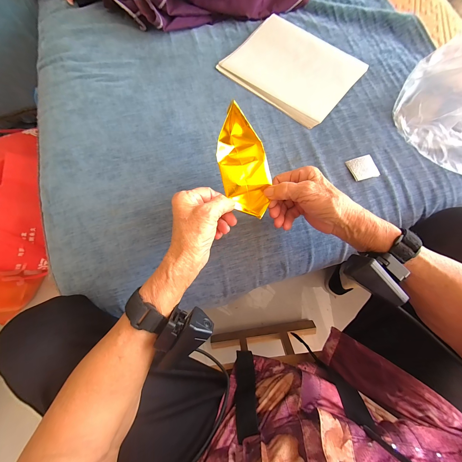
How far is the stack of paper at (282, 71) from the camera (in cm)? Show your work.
Edges: (247, 38), (341, 98)
Physical size ≈ 23.3 cm
Size in the image = sqrt((341 - 247)^2 + (98 - 38)^2) = 112 px
Focal length ≈ 200 px
Distance from the camera = focal length * physical size / size in the image = 200 * 23.3 / 112 = 41.6 cm
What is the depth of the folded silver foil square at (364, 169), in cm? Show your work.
Edges: (350, 173), (375, 165)
Physical size ≈ 4.7 cm
Size in the image = sqrt((375 - 350)^2 + (173 - 165)^2) = 26 px
Distance from the camera = focal length * physical size / size in the image = 200 * 4.7 / 26 = 36.2 cm
